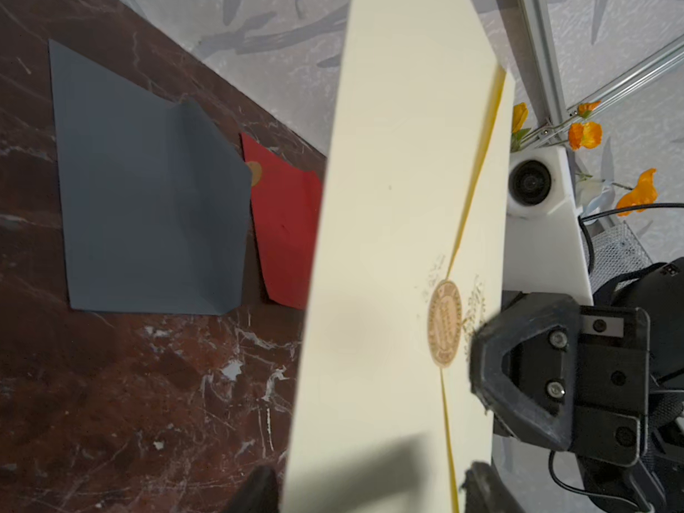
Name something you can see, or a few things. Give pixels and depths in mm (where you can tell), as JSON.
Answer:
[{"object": "seal", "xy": [444, 324]}, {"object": "paper", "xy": [389, 199], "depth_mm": 83}]

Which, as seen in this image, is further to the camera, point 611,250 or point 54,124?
point 611,250

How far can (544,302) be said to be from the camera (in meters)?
0.162

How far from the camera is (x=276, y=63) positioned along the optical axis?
0.563 meters

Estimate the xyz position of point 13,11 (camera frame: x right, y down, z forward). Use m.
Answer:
(-0.248, -0.174, 0.313)

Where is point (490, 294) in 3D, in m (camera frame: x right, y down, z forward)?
(0.057, 0.014, 0.138)

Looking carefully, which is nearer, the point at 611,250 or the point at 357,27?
the point at 357,27

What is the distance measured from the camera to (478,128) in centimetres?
12.5

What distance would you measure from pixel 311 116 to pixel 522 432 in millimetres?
601

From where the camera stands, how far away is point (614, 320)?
171 millimetres

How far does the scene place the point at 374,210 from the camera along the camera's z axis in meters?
0.078

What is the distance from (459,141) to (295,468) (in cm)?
9.4

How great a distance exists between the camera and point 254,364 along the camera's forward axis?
0.334 metres

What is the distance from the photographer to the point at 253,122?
1.734 feet

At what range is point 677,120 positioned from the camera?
69.3 centimetres

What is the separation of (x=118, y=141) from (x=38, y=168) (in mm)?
73

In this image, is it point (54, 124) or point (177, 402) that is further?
point (54, 124)

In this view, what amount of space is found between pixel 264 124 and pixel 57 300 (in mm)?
371
